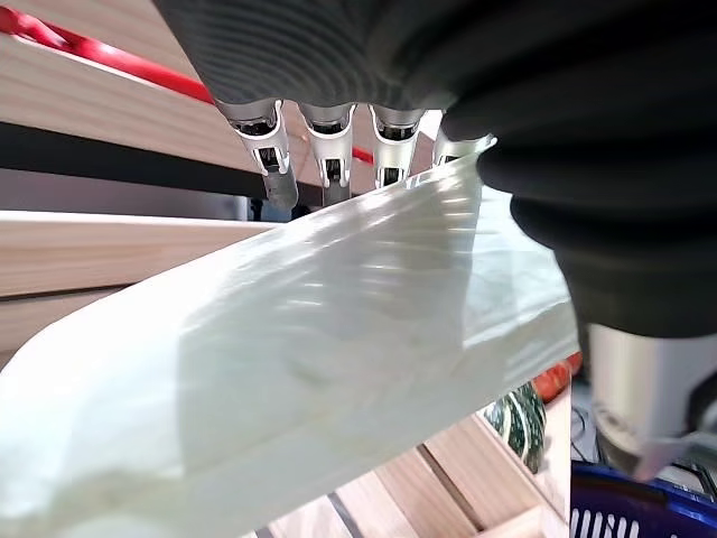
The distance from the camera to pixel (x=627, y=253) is 5.0 centimetres.
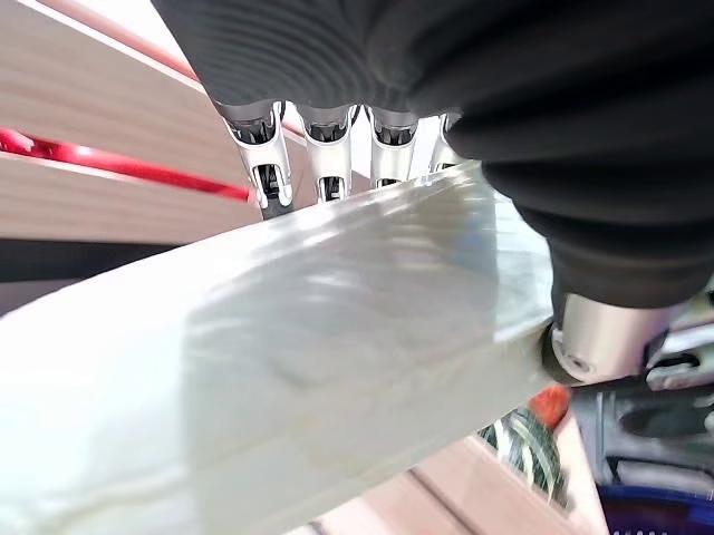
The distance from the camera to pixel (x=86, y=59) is 18.8 centimetres.
